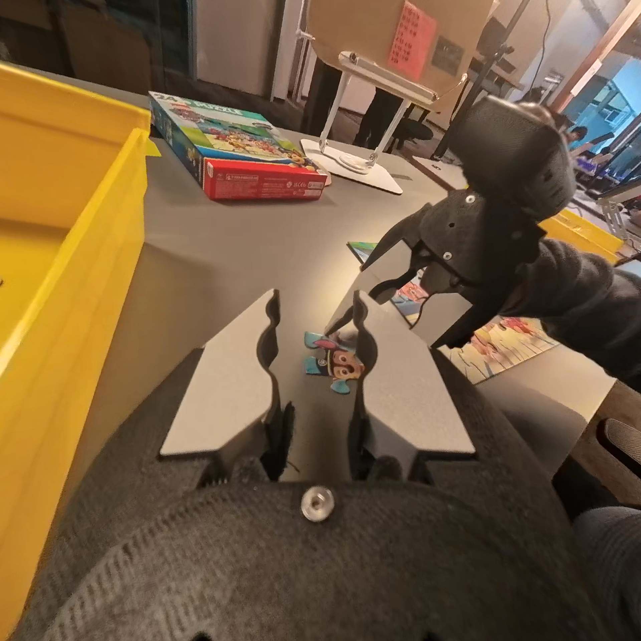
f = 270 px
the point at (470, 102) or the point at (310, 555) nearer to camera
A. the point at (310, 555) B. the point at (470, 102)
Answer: A.
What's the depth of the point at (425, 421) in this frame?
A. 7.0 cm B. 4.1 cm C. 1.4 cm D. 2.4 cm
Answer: A.
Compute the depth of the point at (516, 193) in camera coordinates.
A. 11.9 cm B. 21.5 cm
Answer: A.
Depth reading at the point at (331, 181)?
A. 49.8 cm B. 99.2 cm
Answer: A.
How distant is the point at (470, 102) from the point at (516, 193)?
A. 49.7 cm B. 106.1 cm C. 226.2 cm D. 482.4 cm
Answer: B.
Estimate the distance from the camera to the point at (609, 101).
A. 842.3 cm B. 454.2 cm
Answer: B.
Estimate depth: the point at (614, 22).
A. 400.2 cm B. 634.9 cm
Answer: A.
